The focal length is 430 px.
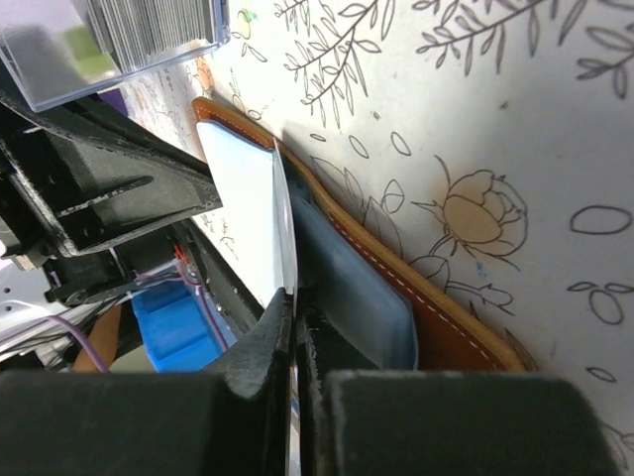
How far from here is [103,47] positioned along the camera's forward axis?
0.392ft

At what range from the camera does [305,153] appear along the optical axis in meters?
0.13

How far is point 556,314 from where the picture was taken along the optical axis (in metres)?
0.07

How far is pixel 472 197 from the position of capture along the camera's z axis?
7.8cm

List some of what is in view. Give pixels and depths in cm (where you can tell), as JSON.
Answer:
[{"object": "card", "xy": [282, 223]}, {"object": "holder", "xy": [439, 317], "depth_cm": 9.7}]

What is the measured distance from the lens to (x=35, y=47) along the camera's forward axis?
0.11 m

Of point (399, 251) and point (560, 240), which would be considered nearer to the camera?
point (560, 240)

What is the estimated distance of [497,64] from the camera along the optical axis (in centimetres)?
6.2

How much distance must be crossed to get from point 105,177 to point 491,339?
0.18m

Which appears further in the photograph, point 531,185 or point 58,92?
point 58,92

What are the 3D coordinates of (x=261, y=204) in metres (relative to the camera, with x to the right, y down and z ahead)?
(-0.022, -0.013, 0.170)

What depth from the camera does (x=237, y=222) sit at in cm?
20.4

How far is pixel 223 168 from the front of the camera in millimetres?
175

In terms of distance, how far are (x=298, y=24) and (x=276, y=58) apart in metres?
0.02

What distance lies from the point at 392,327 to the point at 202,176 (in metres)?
0.13

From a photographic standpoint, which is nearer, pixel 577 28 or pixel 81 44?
pixel 577 28

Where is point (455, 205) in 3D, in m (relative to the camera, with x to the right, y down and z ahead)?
(0.026, -0.006, 0.082)

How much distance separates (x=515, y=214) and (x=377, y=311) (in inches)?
1.82
